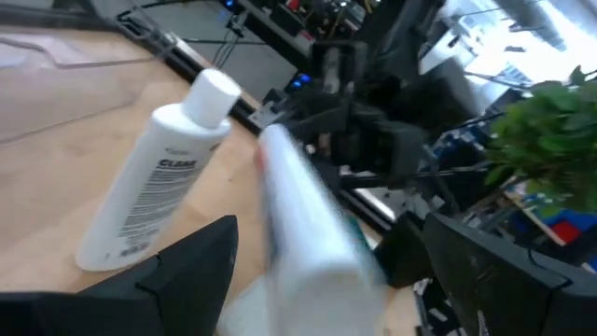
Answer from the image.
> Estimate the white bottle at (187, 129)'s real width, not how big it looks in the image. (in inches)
1.7 inches
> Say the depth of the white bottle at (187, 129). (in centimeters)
18.5 centimeters
